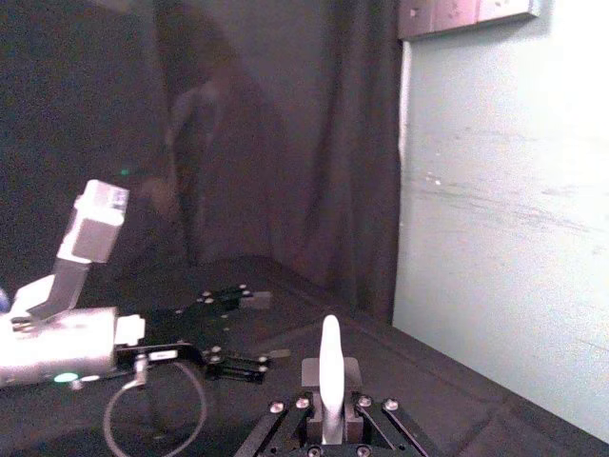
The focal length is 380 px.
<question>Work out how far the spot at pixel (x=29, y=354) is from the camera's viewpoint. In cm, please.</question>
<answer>Approximately 29 cm.</answer>
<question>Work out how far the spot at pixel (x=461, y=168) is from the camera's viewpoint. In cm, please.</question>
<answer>Approximately 77 cm.</answer>
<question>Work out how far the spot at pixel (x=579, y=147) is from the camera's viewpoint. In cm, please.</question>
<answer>Approximately 60 cm.</answer>
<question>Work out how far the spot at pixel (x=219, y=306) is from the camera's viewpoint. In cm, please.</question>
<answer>Approximately 38 cm.</answer>
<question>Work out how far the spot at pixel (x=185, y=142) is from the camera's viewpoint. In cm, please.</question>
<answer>Approximately 73 cm.</answer>
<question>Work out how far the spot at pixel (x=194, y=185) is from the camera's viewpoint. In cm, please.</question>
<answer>Approximately 77 cm.</answer>
